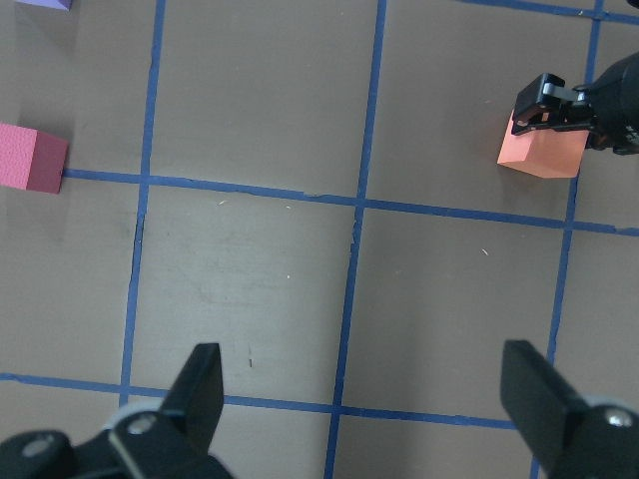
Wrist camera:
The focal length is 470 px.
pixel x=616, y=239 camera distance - 53.4 centimetres.
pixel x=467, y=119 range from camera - 52.2 centimetres.
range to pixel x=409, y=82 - 51.8 centimetres.
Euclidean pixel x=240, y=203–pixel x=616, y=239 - 43.1 centimetres.
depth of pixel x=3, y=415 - 51.9 centimetres.
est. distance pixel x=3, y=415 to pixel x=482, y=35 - 68.3 centimetres.
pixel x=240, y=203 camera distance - 51.7 centimetres.
